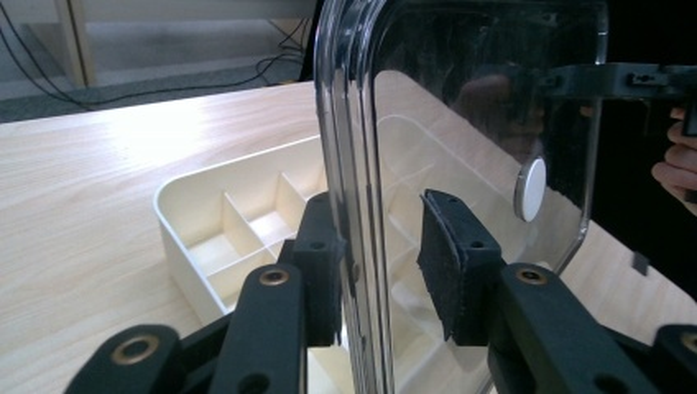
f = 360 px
[request] What's the depth to the surface at (638, 306)? Round it.
[reply] From where the picture was taken, the surface at (638, 306) is about 44 cm away.
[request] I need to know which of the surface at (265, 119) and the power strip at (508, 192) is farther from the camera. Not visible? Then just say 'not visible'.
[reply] not visible
[request] Checking: how far is the surface at (203, 99) from my camera right now? Round it.
[reply] In camera coordinates, the surface at (203, 99) has a depth of 44 cm.
